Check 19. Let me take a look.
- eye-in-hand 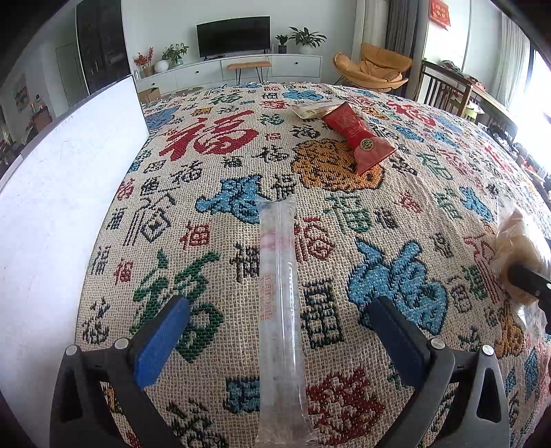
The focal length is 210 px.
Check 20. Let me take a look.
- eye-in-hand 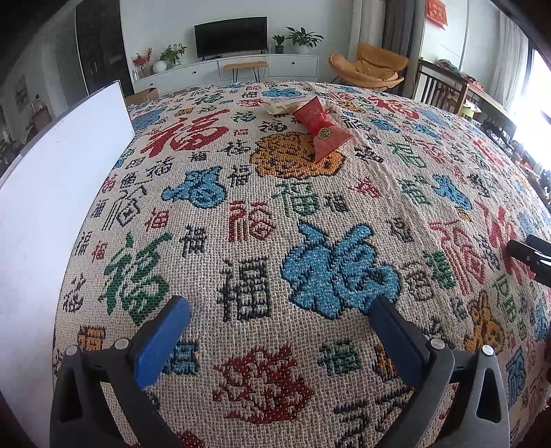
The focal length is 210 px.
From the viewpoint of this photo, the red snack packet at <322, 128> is 17.8 cm away.
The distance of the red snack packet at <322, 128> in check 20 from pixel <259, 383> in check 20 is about 20.2 cm.
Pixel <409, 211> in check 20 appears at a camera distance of 14.9 cm.
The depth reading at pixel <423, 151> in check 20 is 21.9 cm.
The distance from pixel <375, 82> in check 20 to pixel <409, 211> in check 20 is 174.5 cm.
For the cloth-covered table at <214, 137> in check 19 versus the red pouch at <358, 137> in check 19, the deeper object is the cloth-covered table.
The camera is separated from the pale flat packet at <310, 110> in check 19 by 23.3 cm.
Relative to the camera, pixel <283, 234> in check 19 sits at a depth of 13.5 cm.
